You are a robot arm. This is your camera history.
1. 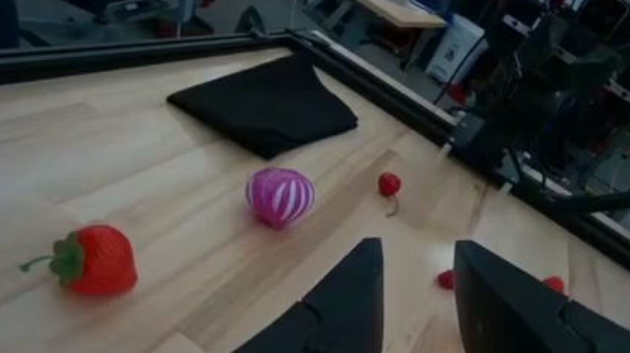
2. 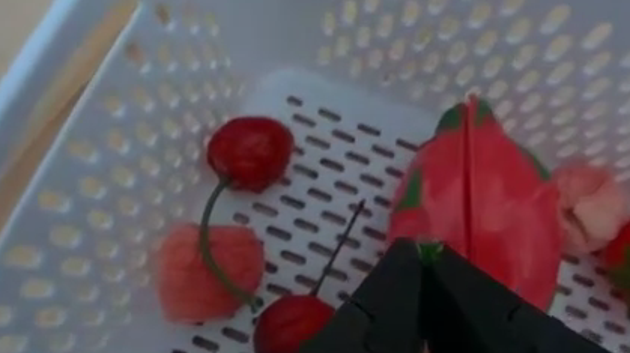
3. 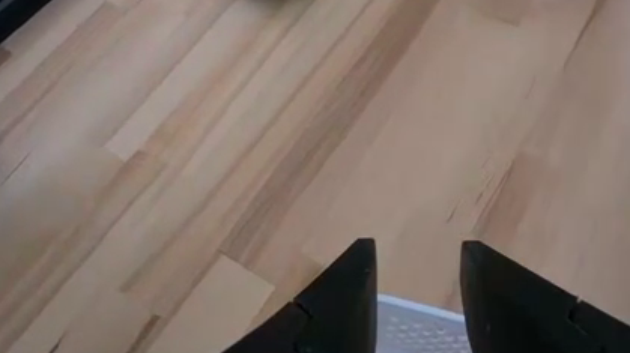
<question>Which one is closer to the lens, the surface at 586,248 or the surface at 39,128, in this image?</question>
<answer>the surface at 586,248</answer>
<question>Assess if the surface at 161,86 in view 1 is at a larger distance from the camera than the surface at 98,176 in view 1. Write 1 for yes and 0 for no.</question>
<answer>1</answer>
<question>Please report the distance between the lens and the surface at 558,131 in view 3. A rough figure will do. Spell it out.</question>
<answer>three hundred thirty-one millimetres</answer>
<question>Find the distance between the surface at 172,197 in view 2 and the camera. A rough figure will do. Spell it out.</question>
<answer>one hundred forty-six millimetres</answer>
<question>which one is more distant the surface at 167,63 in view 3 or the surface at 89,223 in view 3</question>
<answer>the surface at 167,63 in view 3</answer>
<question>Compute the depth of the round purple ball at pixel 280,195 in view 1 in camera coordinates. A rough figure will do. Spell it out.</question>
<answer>three hundred eighty-five millimetres</answer>
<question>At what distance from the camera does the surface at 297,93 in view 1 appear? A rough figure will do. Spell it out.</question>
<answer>six hundred eighteen millimetres</answer>
